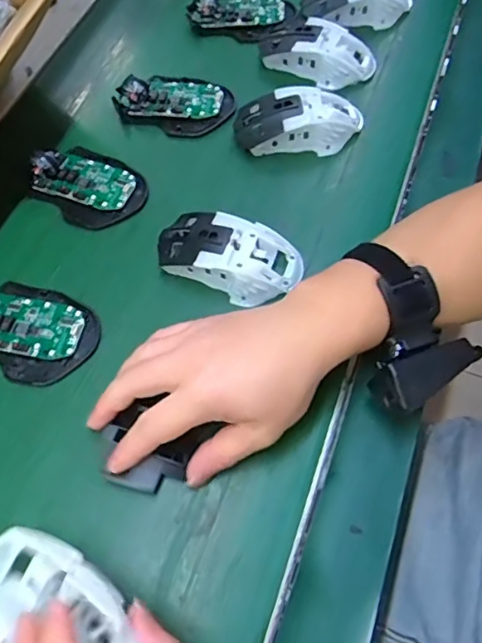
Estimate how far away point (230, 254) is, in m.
0.416
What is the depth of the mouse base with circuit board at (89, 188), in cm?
49.0
